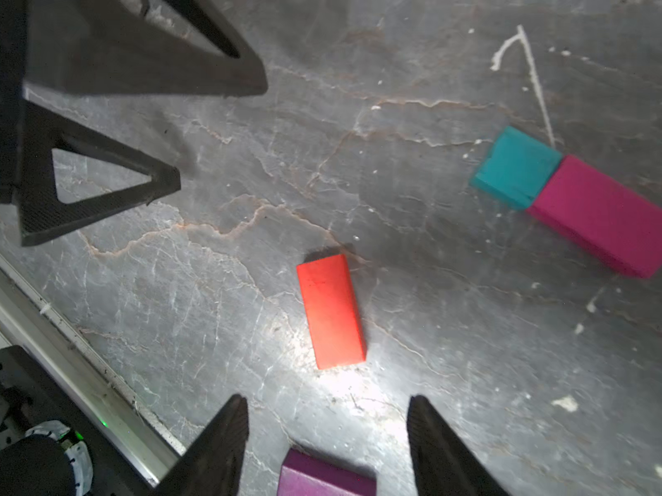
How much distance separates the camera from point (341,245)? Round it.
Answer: I'd estimate 18 centimetres.
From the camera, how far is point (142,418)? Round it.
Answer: It's about 22 centimetres away.
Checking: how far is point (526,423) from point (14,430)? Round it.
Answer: Roughly 36 centimetres.
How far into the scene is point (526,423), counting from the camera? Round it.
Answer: I'd estimate 15 centimetres.
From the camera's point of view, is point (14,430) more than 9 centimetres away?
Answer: yep
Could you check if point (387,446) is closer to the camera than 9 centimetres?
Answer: nope
